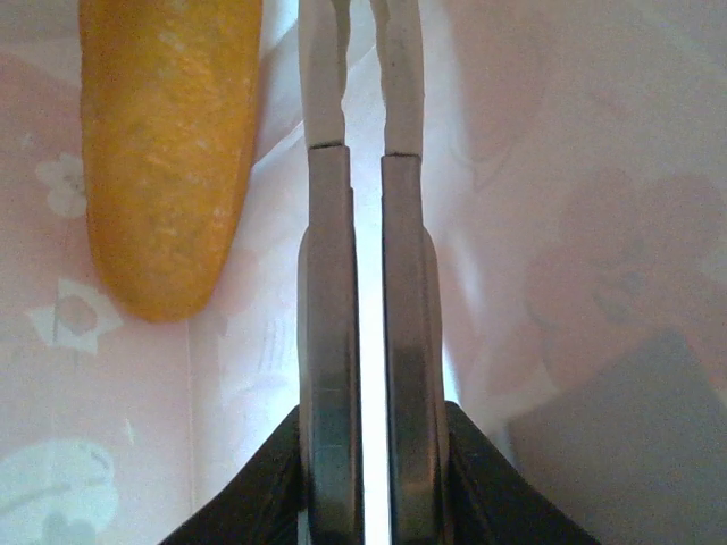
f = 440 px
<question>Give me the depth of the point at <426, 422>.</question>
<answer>~0.08 meters</answer>
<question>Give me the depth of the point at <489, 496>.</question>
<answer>~0.06 meters</answer>
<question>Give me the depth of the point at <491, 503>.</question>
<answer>~0.06 meters</answer>
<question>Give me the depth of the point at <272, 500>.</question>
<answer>~0.06 meters</answer>
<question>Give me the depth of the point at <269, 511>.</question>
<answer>~0.06 meters</answer>
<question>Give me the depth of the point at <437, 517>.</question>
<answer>~0.07 meters</answer>
